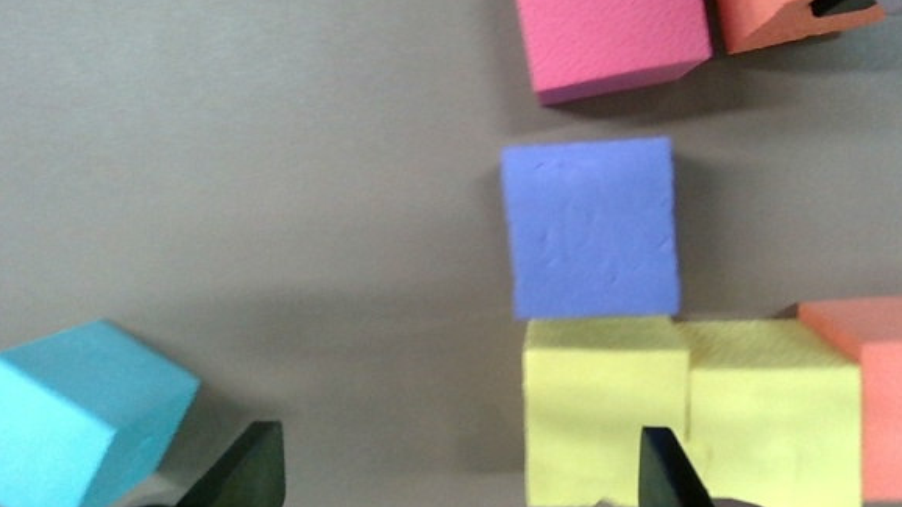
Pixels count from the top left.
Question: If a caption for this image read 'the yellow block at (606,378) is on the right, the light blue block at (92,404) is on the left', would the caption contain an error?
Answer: No

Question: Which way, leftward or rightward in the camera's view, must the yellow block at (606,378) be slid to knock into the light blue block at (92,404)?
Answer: Leftward

